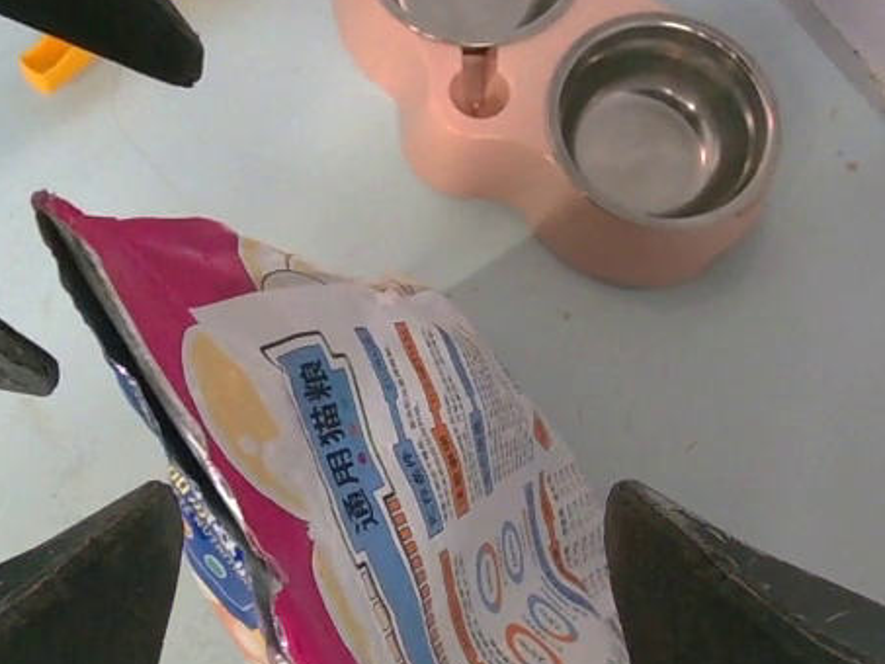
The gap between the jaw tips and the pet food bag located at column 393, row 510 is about one hundred one millimetres.
